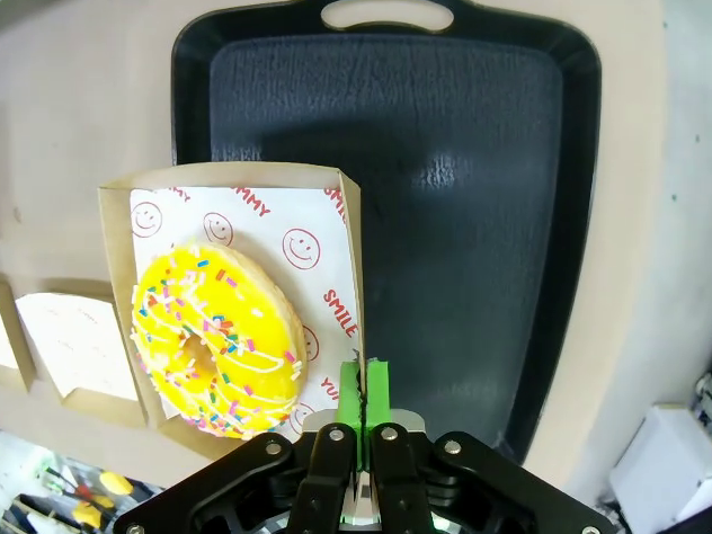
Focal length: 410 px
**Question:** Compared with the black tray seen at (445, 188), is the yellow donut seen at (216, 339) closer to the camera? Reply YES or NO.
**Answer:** YES

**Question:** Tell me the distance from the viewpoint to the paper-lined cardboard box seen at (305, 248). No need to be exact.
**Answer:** 148 millimeters

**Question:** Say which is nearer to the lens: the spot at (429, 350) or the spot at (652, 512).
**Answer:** the spot at (429, 350)

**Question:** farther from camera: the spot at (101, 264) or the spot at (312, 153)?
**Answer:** the spot at (101, 264)

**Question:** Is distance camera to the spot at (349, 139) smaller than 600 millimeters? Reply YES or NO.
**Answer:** YES

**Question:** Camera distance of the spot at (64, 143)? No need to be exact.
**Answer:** 280 millimeters

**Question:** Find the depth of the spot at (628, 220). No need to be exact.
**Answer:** 275 millimeters

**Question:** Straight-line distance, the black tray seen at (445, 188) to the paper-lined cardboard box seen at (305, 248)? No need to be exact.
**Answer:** 156 millimeters

